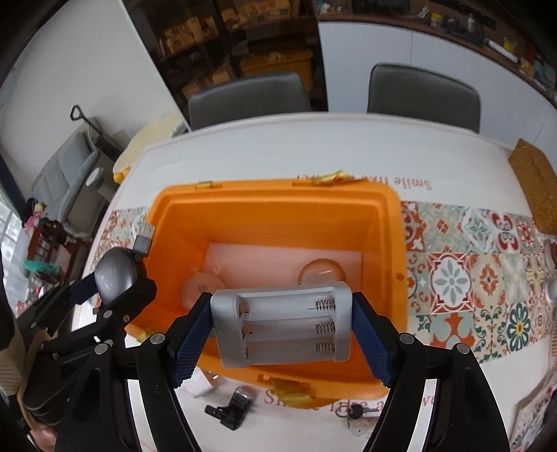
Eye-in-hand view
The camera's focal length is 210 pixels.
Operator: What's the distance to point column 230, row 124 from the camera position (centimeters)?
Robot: 55.6 cm
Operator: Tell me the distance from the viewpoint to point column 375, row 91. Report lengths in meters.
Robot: 0.441 m
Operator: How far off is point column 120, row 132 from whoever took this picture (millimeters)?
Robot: 1415 mm
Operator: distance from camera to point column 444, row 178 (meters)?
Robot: 0.346 m
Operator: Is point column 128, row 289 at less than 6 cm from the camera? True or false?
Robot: false
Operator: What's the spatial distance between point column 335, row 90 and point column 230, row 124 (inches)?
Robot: 22.5 in
